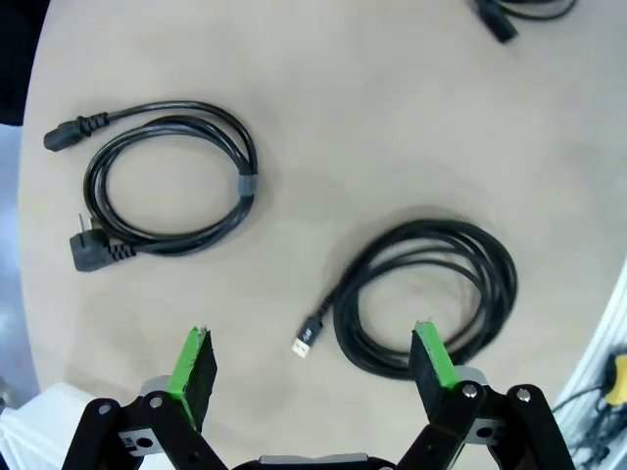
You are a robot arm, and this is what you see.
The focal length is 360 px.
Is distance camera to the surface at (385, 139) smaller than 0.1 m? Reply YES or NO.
NO
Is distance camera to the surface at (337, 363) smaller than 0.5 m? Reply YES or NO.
YES
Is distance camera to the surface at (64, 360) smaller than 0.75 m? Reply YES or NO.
YES
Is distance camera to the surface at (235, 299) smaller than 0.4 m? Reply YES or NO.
YES
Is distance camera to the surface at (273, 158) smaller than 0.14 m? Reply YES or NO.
NO
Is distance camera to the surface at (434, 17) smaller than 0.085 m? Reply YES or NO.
NO
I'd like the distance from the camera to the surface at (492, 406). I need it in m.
0.091 m or so.
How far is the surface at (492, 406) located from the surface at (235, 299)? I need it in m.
roughly 0.222 m
